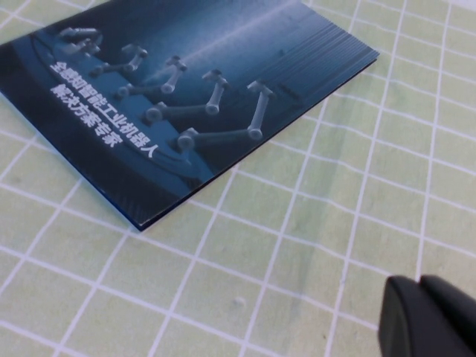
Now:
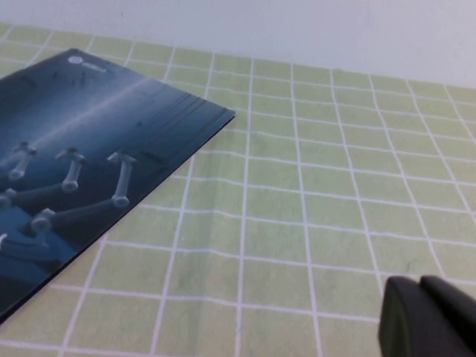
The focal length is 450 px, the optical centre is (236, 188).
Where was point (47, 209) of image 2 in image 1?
[192, 128]
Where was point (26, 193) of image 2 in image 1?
[175, 109]
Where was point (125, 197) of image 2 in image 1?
[259, 130]
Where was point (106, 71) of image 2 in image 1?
out of view
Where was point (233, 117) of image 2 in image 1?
[376, 59]
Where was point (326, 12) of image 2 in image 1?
out of view
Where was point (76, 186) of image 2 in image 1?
[217, 110]
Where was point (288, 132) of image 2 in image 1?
[431, 87]
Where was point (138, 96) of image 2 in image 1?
[284, 20]
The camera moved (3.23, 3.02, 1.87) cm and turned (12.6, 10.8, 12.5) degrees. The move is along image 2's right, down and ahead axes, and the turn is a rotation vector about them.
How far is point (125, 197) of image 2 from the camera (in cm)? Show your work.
Match in image 1: (259, 130)
Lens distortion: small
Without the rotation = (259, 130) rotated by (-12.6, -10.8, -12.5) degrees = (172, 235)
Parallax in x = 172 - 125 = 47 px
Pixels from centre = 172 - 236 = -64 px
Depth = (focal length × move right - pixels from centre × move ahead) / parallax = (450 × 3.23 - (-64) × 1.87) / 47 = (1453.5 - (-119.68)) / 47 = 1573.18 / 47 = 33.5 cm
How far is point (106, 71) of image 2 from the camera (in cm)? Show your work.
Match in image 1: out of view, so can't triangulate
Depth ≈ 48.4 cm
